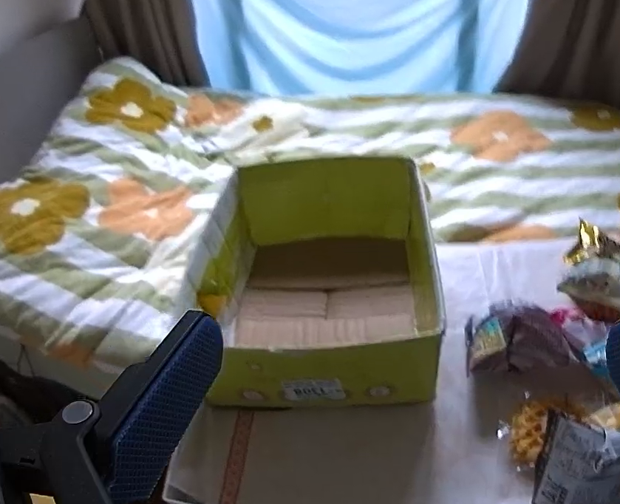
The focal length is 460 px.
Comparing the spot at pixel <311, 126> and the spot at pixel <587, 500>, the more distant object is the spot at pixel <311, 126>.
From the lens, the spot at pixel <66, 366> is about 83.3 cm away.
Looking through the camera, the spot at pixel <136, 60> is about 158.2 cm away.
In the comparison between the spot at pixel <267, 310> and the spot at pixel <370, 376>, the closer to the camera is the spot at pixel <370, 376>.
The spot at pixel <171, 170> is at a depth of 121.7 cm.
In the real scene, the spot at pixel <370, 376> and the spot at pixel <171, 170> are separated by 98.0 cm, point to point.
